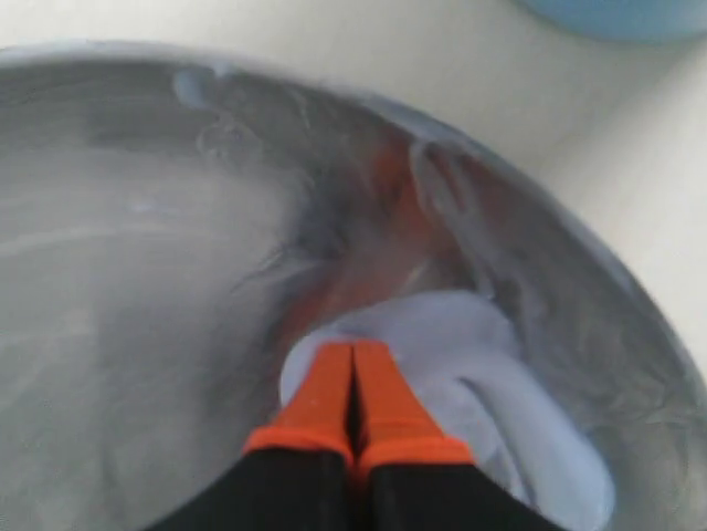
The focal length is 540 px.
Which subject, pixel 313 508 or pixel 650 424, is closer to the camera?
pixel 313 508

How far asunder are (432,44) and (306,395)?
0.078 m

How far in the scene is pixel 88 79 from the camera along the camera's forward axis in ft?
0.345

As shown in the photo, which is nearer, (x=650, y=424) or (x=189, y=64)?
(x=189, y=64)

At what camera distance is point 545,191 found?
11.9cm

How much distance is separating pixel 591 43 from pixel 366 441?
9.7 centimetres

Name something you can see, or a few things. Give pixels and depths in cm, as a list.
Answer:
- soap [485,366]: 12.6 cm
- plate [122,254]: 11.8 cm

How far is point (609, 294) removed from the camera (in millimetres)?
120

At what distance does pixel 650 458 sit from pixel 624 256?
0.155 feet

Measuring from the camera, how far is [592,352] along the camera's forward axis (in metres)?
0.125

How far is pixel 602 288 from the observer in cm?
12.0

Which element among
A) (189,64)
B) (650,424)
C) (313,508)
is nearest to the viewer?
(313,508)

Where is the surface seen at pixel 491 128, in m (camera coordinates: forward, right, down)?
(0.121, 0.031, -0.025)

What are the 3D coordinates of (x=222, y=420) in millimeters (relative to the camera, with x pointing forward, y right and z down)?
(125, -29, 41)

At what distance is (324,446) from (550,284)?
0.069m

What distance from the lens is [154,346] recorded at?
12.2 cm

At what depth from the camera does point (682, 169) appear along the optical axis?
0.125 meters

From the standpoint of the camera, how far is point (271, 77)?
10.5 centimetres
